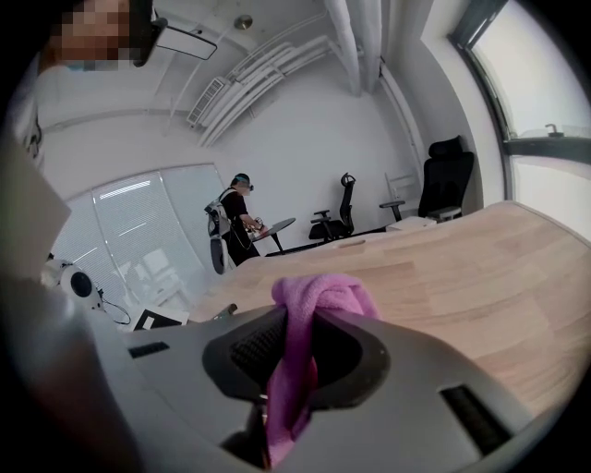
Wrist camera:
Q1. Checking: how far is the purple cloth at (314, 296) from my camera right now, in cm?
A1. Around 9.7 cm.

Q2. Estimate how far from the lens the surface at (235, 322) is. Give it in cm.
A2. 7.0 cm or so.

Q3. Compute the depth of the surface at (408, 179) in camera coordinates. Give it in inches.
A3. Roughly 57.8 in from the viewpoint.

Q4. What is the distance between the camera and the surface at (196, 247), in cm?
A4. Estimated at 192.6 cm.

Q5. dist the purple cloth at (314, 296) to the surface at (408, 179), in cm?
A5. It comes to 213.2 cm.

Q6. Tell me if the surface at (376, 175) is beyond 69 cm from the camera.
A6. Yes

